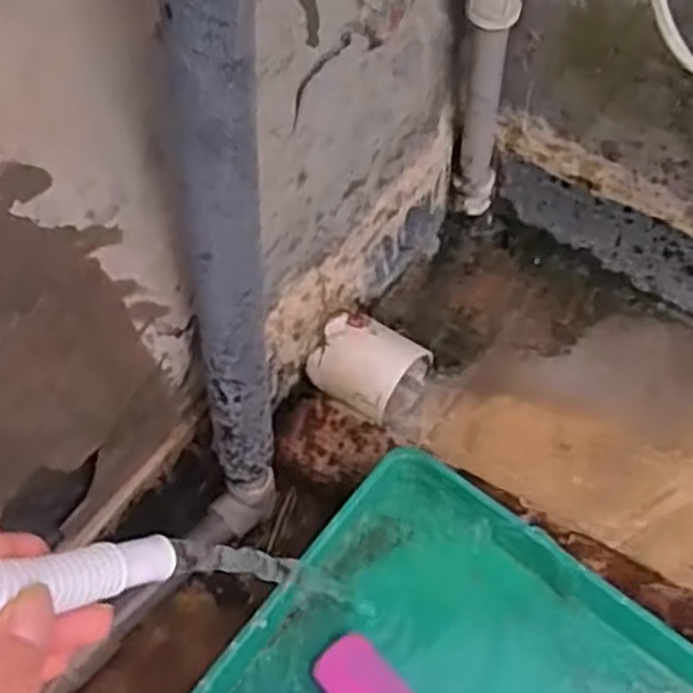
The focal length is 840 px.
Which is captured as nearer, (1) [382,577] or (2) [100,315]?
(2) [100,315]

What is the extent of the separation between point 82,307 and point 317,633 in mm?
257

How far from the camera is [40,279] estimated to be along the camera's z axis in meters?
0.40

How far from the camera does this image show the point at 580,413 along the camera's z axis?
683mm

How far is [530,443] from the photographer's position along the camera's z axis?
672mm

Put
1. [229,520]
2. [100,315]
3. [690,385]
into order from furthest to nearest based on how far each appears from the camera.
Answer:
1. [690,385]
2. [229,520]
3. [100,315]

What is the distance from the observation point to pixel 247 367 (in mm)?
489

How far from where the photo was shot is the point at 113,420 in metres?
0.47

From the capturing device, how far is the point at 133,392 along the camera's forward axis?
482mm

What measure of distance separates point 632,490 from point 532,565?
0.436 feet

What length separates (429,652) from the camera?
0.54 meters

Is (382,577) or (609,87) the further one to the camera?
(609,87)

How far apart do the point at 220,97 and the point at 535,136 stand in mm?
404

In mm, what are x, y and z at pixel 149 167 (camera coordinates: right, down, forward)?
(-98, -89, 425)

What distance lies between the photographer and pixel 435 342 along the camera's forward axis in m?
0.72

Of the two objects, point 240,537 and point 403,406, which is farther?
point 403,406

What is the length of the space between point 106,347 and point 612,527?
0.40 metres

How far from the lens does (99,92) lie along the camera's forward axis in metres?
0.38

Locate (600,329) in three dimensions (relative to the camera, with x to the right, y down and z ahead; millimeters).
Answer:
(221, -15, 726)

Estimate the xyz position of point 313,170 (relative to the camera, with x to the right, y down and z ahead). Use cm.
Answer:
(-2.1, -11.4, 55.0)

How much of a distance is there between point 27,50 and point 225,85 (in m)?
0.08

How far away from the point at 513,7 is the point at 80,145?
326 millimetres

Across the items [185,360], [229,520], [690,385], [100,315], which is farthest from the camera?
[690,385]
